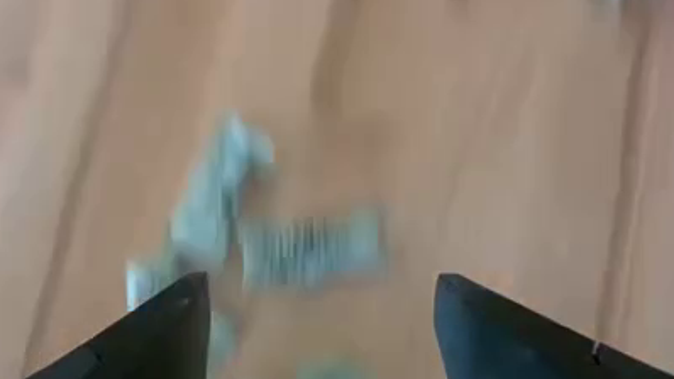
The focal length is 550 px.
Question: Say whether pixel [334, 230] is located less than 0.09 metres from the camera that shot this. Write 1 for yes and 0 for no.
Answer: 0

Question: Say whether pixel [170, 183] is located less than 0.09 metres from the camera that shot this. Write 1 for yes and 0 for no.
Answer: 0

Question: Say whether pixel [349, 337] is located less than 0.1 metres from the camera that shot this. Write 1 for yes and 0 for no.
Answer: 0

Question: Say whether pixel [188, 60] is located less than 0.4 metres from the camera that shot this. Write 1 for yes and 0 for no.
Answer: 1

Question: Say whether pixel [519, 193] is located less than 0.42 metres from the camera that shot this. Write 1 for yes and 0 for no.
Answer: 1

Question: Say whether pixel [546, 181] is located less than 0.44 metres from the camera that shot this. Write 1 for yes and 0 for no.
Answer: 1

